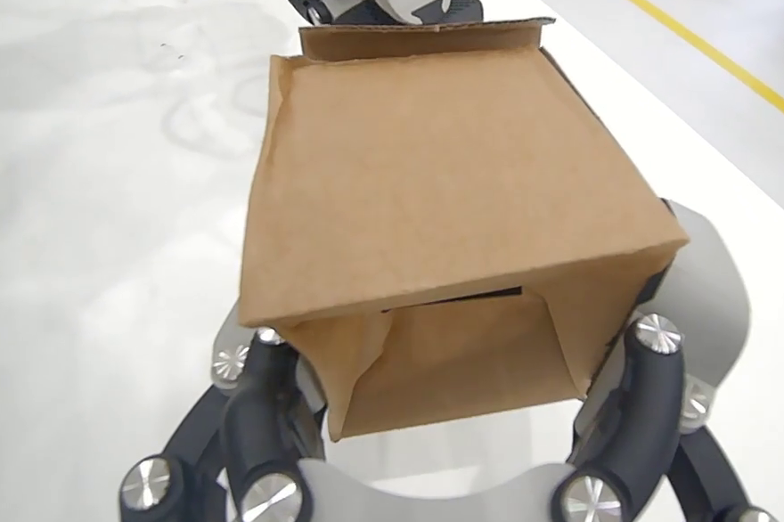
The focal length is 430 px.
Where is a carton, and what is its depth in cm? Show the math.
Location: (437, 183)
Endpoints: (244, 236), (680, 221)
Apparent span = √((680 − 244)² + (236 − 221)²) = 436 px
True span ≈ 9.6 cm
Distance from the camera = focal length × true span ÷ apparent span = 430 × 9.6 ÷ 436 = 9.5 cm
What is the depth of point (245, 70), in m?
0.334
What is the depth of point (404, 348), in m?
0.140
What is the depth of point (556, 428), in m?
0.211
